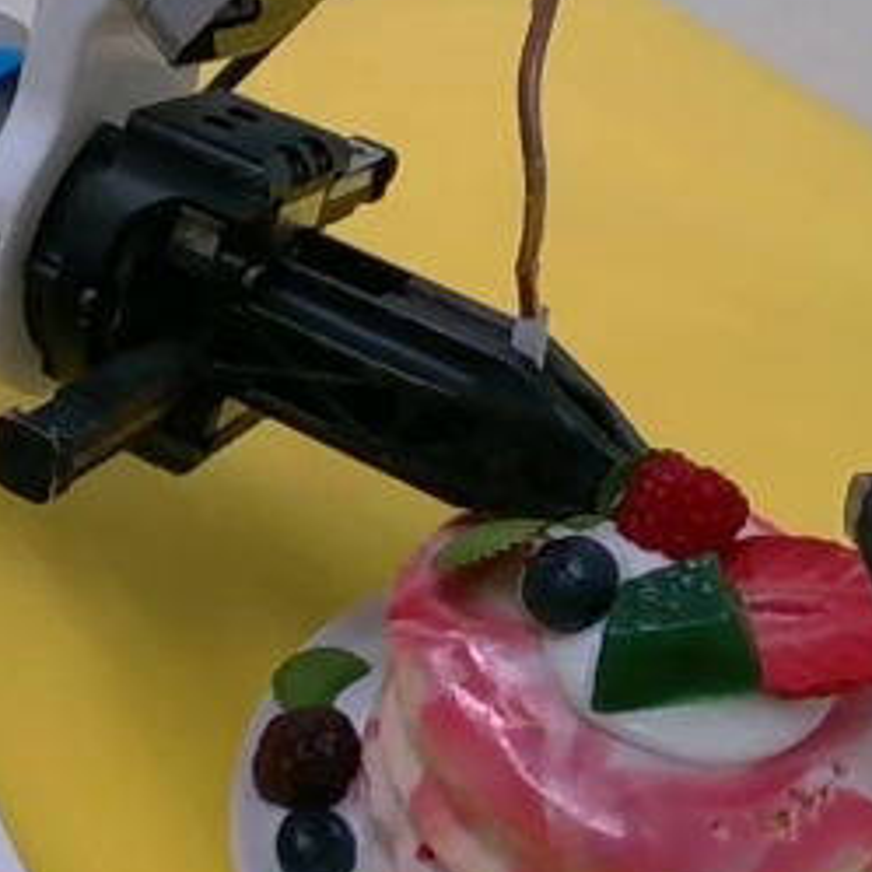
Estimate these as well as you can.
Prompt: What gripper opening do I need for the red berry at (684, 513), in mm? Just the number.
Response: 18

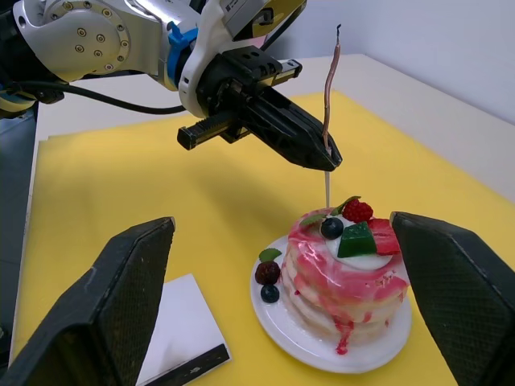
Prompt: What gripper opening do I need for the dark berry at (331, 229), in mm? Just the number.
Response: 14

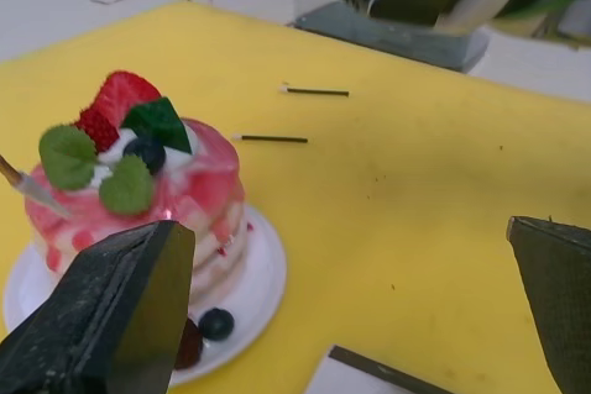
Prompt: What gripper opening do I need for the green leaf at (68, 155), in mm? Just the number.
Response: 20

